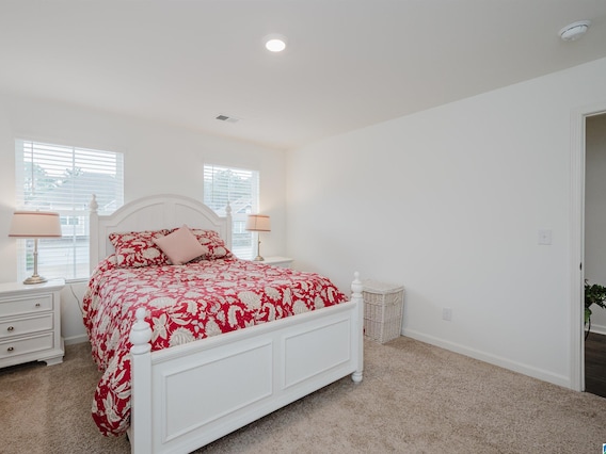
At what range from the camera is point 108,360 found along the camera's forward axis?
1.71 m

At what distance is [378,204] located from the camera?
367 centimetres

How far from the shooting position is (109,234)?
3.21 m

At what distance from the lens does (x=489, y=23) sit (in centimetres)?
187

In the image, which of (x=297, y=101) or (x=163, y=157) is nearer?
(x=297, y=101)

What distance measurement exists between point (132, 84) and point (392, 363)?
3180 mm

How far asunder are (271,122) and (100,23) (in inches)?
76.6

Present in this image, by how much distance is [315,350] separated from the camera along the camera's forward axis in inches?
83.8

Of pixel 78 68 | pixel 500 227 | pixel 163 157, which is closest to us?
pixel 78 68

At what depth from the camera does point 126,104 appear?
3.01 m

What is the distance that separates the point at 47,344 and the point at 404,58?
353 cm

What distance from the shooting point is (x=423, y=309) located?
3.28 meters

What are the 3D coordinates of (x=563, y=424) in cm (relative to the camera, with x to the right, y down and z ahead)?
(154, 117, 197)

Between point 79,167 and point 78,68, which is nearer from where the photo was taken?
point 78,68

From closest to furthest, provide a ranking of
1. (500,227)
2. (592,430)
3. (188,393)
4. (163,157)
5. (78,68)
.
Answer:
(188,393)
(592,430)
(78,68)
(500,227)
(163,157)

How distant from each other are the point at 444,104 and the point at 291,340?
2.58 metres

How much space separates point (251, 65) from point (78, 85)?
1.52 metres

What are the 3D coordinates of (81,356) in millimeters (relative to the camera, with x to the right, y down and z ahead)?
(-1963, 1148, 2740)

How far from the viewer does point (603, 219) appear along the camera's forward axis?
3650 mm

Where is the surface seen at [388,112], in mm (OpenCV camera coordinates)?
(868, -1167, 3304)

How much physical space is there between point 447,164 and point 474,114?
0.47 meters

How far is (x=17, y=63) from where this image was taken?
2.20 m

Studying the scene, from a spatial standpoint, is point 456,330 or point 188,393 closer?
point 188,393
